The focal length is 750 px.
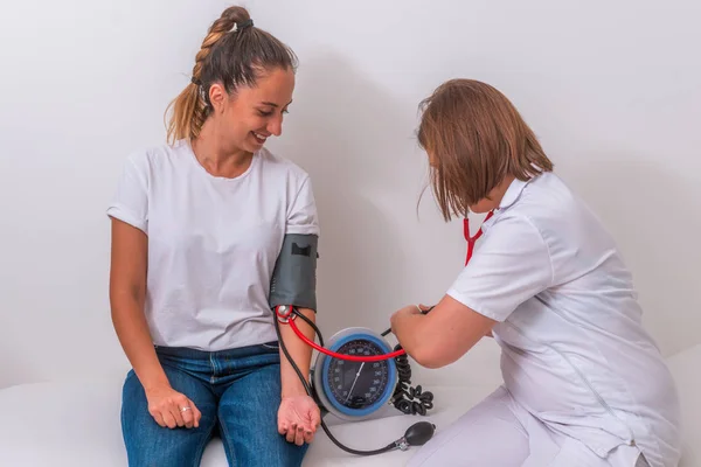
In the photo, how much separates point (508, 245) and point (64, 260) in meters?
1.14

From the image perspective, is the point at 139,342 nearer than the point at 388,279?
Yes

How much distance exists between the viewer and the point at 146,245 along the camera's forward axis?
1.56 metres

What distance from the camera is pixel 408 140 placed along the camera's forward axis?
187 cm

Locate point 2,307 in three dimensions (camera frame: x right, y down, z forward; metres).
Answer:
(-0.86, 0.18, 1.85)

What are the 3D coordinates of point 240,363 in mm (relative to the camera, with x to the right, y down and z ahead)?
(-231, 273, 1563)

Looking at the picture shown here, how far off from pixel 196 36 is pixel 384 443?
1028mm

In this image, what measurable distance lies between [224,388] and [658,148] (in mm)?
1221

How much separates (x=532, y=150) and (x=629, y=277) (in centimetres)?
29

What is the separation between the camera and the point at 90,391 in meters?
1.67

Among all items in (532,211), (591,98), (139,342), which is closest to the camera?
(532,211)

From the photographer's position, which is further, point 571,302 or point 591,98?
point 591,98

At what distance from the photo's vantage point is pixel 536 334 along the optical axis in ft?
4.32

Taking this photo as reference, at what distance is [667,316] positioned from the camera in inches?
78.0

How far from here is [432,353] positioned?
4.25ft

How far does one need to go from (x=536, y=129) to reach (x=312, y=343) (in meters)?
0.80

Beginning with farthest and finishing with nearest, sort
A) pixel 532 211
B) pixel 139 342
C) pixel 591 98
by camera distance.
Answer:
pixel 591 98 > pixel 139 342 > pixel 532 211

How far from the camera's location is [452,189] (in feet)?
4.42

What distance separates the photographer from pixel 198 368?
156 cm

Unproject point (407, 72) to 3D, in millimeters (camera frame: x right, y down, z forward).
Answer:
(139, -395, 1835)

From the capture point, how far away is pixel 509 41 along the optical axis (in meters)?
1.83

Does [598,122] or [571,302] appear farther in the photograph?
[598,122]

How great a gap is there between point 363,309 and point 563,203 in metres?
0.82
